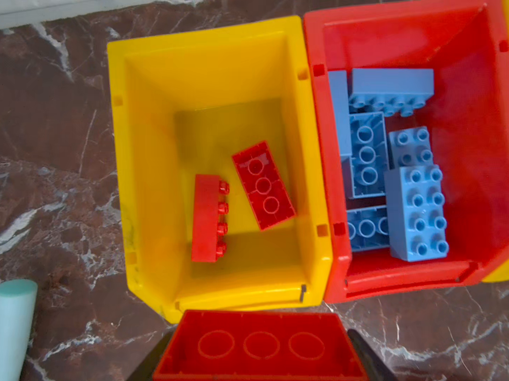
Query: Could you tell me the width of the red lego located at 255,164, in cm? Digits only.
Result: 3.0
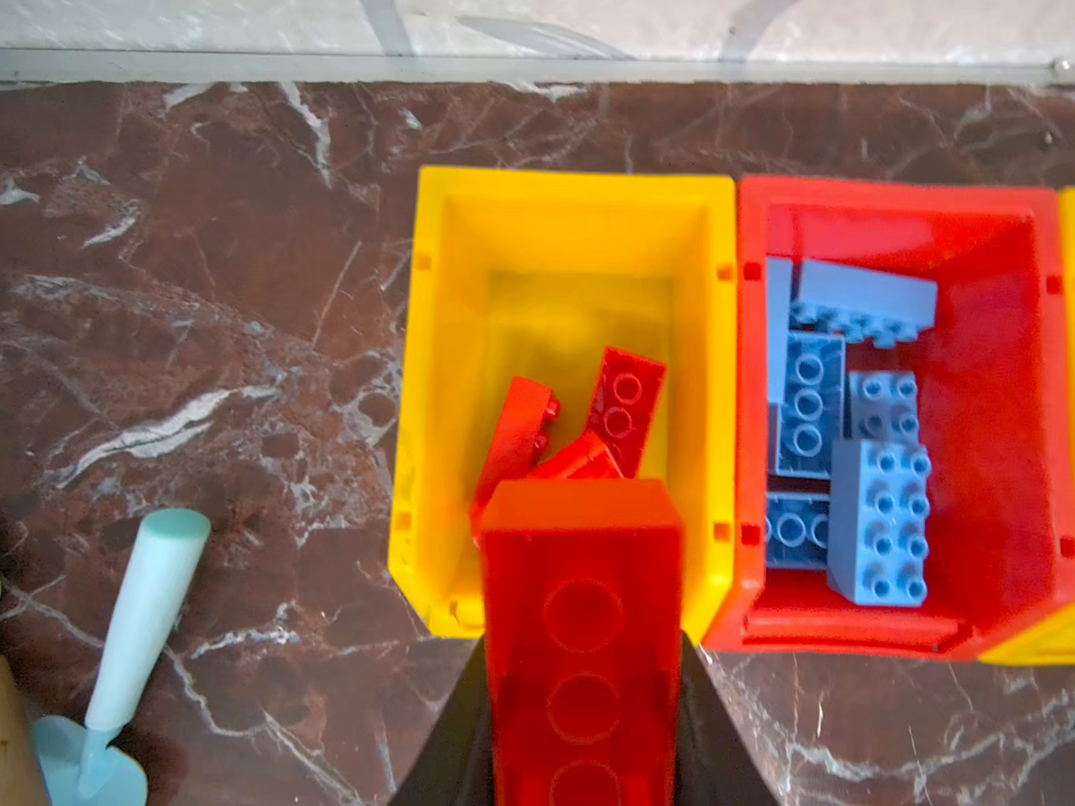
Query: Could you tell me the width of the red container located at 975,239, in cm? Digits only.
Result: 11.9
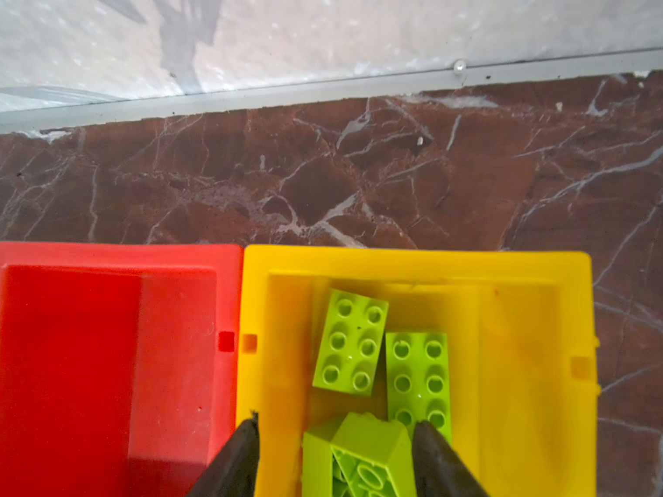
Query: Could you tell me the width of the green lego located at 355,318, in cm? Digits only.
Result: 2.8
